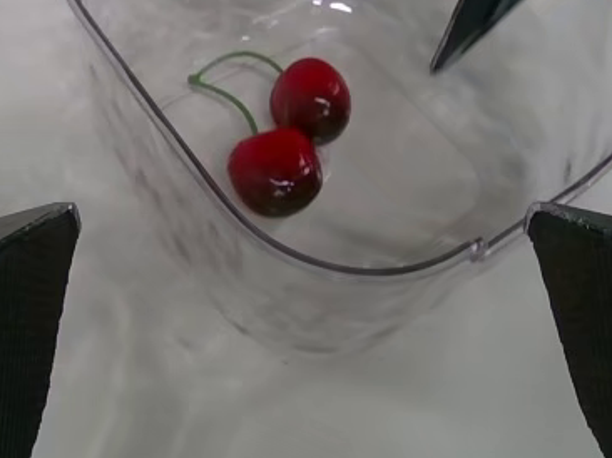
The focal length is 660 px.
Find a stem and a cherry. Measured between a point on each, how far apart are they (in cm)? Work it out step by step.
Stem: pixel (196, 82), depth ≈ 26.3 cm
Cherry: pixel (311, 96), depth ≈ 23.7 cm
Difference in the image plane ≈ 4.4 cm
Depth difference = 26.3 - 23.7 = 2.6 cm
Distance = sqrt(difference in the image plane^2 + depth difference^2) = sqrt(4.4^2 + 2.6^2) = 5.1 cm
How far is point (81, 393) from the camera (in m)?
0.19
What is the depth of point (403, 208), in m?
0.24
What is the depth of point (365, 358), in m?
0.21
